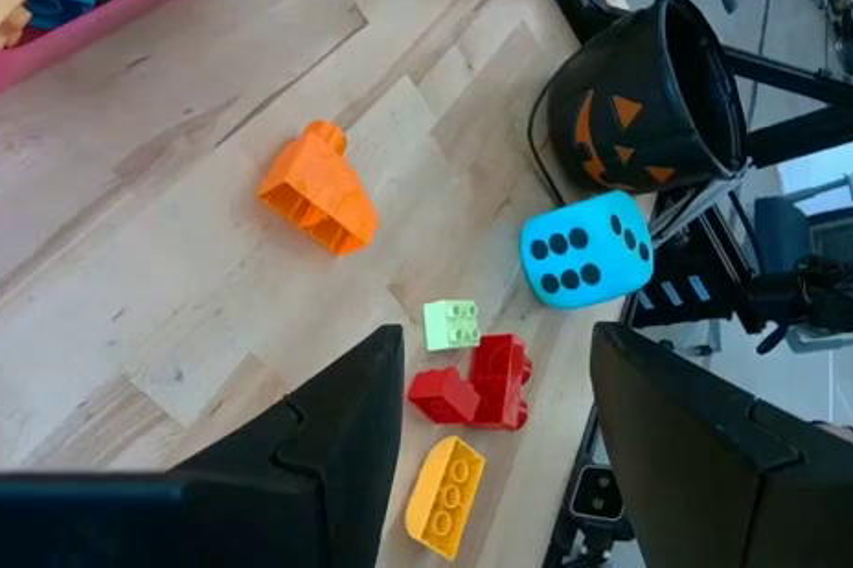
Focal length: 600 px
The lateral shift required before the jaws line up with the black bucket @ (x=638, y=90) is 14.2 centimetres to the right.
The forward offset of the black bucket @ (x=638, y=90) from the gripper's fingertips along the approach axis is 40.2 centimetres.
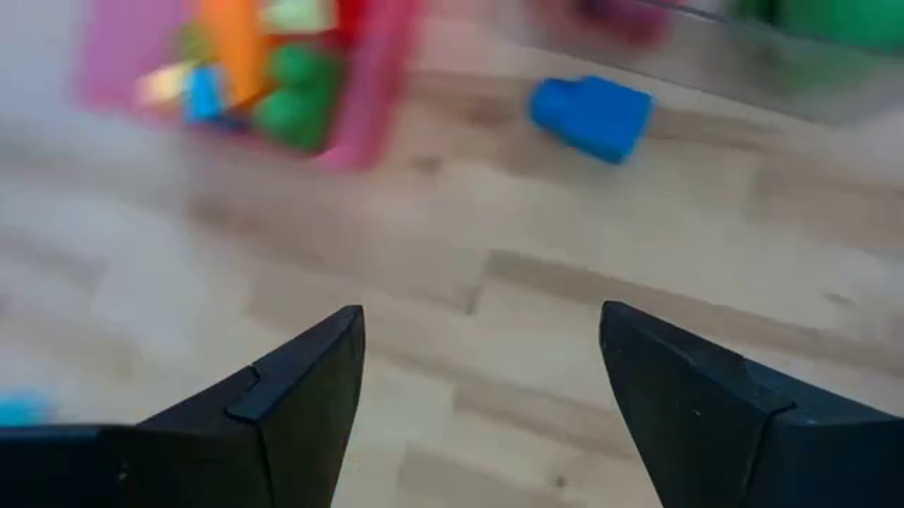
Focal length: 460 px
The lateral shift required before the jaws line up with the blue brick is 6.1 centimetres to the right.
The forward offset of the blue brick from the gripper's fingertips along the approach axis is 15.1 centimetres.
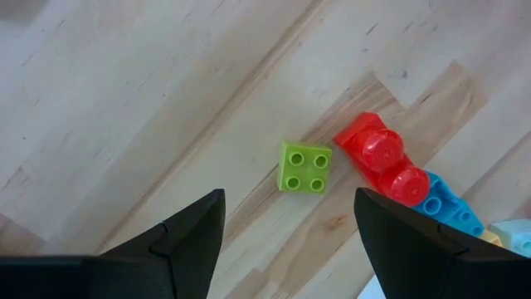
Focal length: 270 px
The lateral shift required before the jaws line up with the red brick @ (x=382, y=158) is 6.0 centimetres to the right.
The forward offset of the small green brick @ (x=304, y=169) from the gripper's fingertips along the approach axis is 6.8 centimetres.
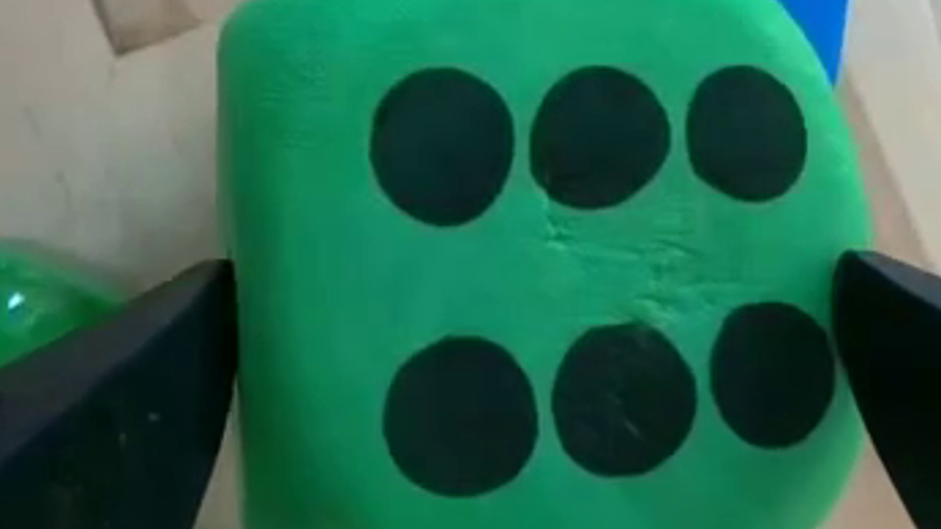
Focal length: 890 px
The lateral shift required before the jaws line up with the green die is 0.3 centimetres to the left.
